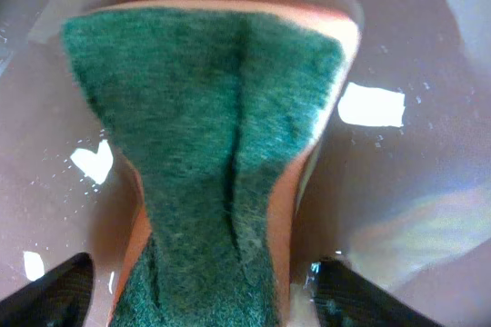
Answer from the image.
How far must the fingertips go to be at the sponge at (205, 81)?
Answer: 65mm
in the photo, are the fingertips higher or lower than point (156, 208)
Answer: lower
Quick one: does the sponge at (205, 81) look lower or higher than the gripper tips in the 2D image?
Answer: higher
